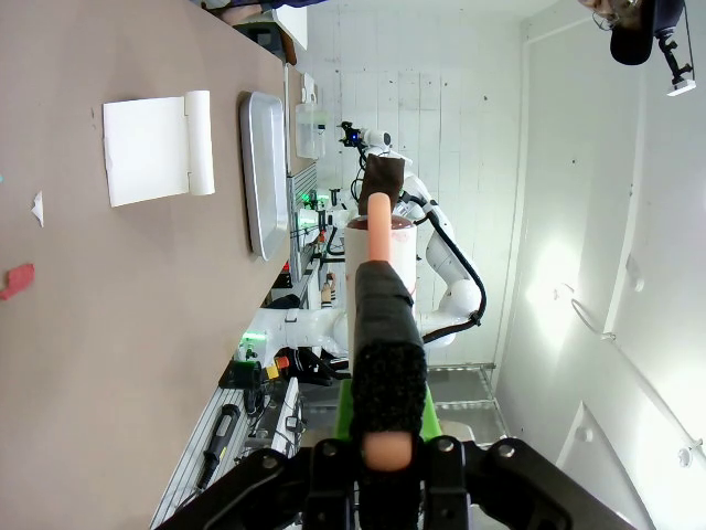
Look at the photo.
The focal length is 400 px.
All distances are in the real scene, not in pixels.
direct distance the spot at x=388, y=48–the spot at x=365, y=70:
0.32 meters
distance the spot at x=613, y=207 to the spot at x=691, y=286:
0.85 meters
Euclidean the spot at x=658, y=410–the spot at x=327, y=14:
4.22 meters
the spot at x=691, y=286 depth (from camera):
1.48 meters
